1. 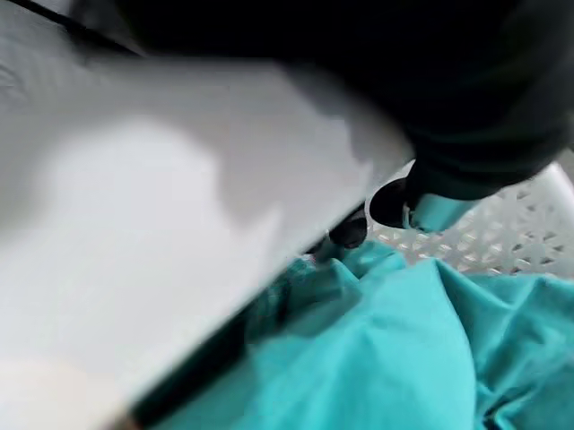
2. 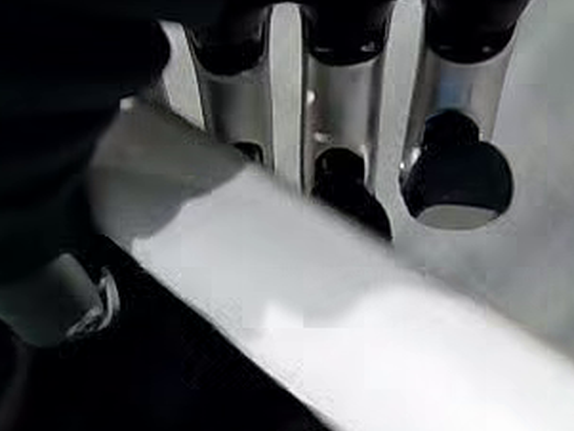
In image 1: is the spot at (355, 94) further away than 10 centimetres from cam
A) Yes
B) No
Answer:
B)
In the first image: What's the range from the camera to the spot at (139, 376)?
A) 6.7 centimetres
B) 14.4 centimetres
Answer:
A)
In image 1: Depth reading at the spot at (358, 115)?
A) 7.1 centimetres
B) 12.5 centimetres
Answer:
A)
